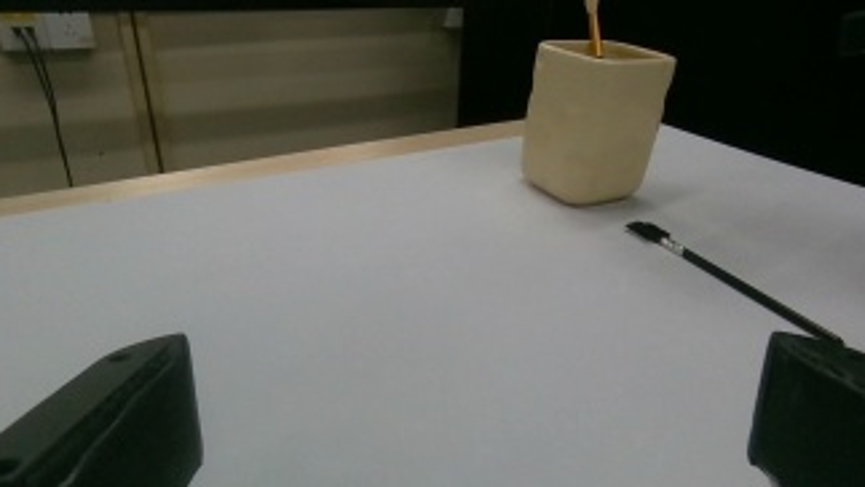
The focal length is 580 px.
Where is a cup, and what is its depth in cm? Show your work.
Pixel: (593, 113)
Endpoints: (529, 113), (654, 133)
Size in pixels = sqrt((654 - 529)^2 + (133 - 113)^2) = 127 px
Real size ≈ 9.6 cm
Distance from the camera = focal length * real size / size in pixels = 580 * 9.6 / 127 = 43.8 cm
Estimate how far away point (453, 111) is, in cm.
195.9
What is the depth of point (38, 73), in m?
1.239
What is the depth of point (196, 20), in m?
1.397
